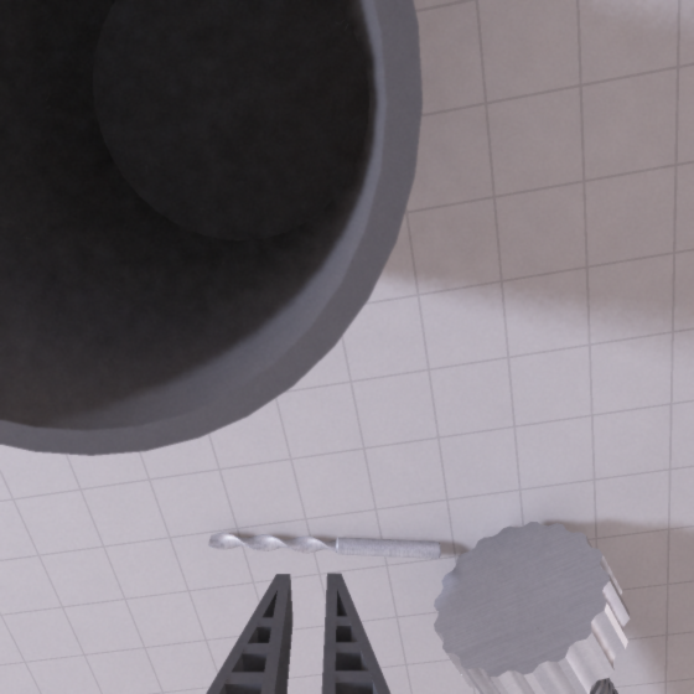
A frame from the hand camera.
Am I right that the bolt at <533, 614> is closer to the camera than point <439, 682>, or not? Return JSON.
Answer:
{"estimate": true}
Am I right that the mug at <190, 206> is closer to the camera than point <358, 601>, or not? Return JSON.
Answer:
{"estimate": true}
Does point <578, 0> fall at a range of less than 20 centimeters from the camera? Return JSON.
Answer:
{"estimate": true}
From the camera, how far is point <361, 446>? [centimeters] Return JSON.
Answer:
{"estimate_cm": 17.2}
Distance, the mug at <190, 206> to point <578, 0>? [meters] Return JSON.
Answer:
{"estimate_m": 0.096}
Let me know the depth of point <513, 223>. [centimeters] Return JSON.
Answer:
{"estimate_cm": 14.8}
